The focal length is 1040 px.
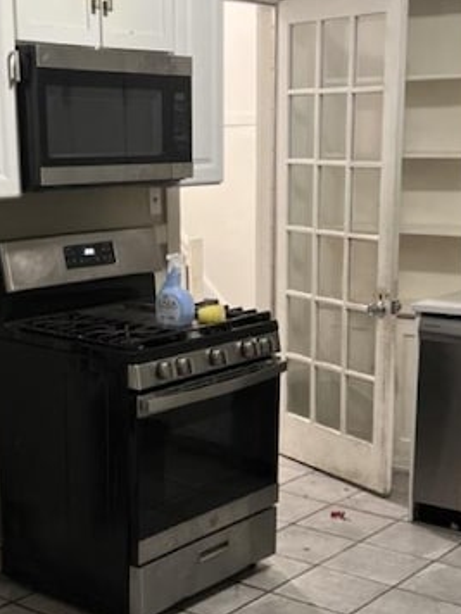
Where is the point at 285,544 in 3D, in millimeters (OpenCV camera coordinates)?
(205, 882, 3800)

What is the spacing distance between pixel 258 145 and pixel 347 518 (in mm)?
1788

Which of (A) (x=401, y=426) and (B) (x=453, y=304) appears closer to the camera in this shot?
(B) (x=453, y=304)

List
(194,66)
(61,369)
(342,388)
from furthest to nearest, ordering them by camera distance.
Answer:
(342,388) → (194,66) → (61,369)

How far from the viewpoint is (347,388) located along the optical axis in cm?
445

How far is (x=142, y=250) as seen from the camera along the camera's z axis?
3791 mm

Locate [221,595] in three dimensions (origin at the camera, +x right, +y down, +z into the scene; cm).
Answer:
(-3, 95, 336)

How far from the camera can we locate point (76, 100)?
3.16m

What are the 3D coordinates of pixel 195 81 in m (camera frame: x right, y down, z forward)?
(-0.12, -0.78, 3.68)

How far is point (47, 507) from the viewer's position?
3228 mm

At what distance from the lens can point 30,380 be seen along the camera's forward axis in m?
3.20

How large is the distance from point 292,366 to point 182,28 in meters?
1.73

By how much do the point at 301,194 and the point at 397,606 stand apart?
1993 mm

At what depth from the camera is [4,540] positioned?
3443 millimetres

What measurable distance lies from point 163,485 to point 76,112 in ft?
3.79

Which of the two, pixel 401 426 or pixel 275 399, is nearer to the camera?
pixel 275 399

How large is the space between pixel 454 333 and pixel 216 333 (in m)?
1.04

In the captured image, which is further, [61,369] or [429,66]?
[429,66]

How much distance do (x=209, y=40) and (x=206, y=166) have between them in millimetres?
433

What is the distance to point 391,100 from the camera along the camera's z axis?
4.11 m

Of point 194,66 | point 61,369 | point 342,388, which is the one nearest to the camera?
point 61,369

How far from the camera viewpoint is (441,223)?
14.9ft

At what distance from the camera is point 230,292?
5.69m
